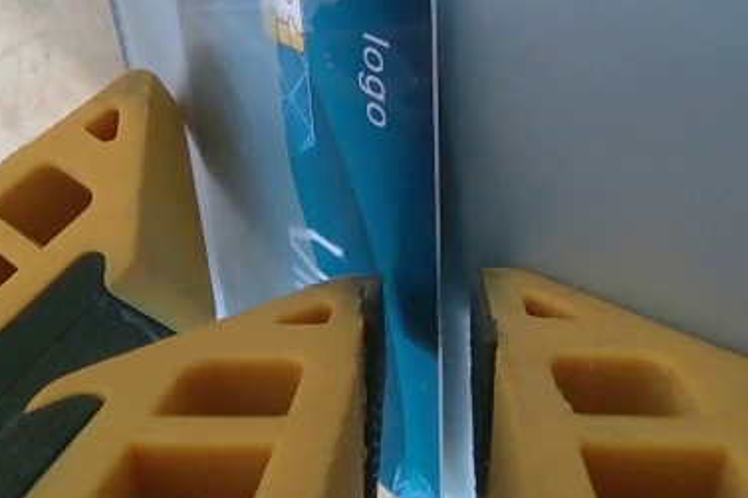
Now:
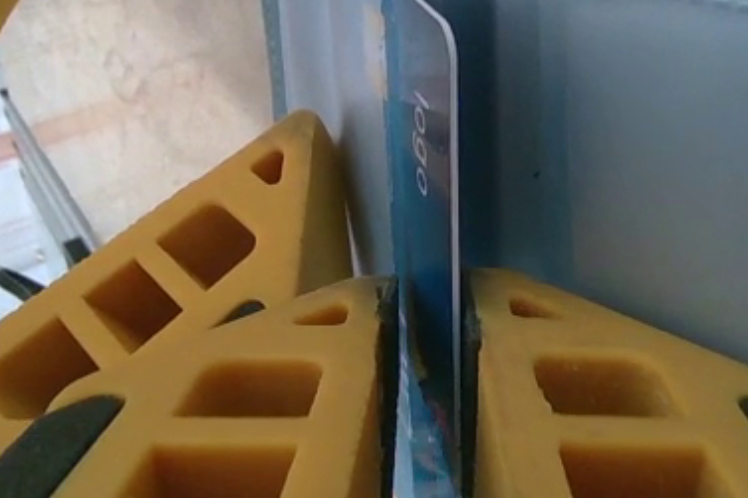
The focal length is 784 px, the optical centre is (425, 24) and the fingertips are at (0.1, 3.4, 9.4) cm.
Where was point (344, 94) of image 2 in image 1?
[190, 52]
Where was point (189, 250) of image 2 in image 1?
[23, 213]
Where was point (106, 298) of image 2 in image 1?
out of view
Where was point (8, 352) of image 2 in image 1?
out of view
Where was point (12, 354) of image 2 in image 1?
out of view
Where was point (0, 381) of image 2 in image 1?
out of view
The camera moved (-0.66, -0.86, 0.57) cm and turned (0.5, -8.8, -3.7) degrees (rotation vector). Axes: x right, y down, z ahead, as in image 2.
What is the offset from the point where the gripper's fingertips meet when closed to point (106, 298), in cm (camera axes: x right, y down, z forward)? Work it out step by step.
Same point in image 1: out of view, so can't triangulate
Depth by eye ≈ 9.6 cm
Right of the camera = (x - centre x) × depth / focal length = (106 - 425) × 9.6 / 784 = -3.9 cm
Down from the camera = (y - centre y) × depth / focal length = (298 - 24) × 9.6 / 784 = 3.4 cm
Offset = (right, down, depth) - fingertips = (-3.9, 3.4, 9.6) - (0.1, 3.4, 9.4) = (-4.0, 0.0, 0.2) cm
Between the fingers? maybe
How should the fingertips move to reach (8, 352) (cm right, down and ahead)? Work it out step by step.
Same point in image 1: out of view, so can't triangulate
Depth by eye ≈ 8.9 cm
Right of the camera = (x - centre x) × depth / focal length = (8 - 425) × 8.9 / 784 = -4.7 cm
Down from the camera = (y - centre y) × depth / focal length = (352 - 24) × 8.9 / 784 = 3.7 cm
Offset = (right, down, depth) - fingertips = (-4.7, 3.7, 8.9) - (0.1, 3.4, 9.4) = (-4.8, 0.3, -0.5) cm
Between the fingers? maybe
